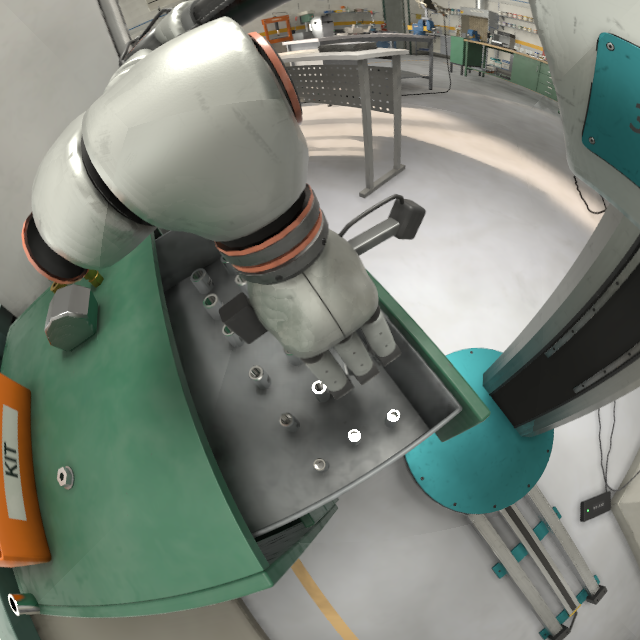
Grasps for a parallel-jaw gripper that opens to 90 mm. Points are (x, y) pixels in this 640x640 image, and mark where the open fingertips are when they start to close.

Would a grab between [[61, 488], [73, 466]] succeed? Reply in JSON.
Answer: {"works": true}

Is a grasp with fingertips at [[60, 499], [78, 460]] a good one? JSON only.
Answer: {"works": true}

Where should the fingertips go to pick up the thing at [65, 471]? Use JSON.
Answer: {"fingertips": [[57, 492], [77, 461]]}

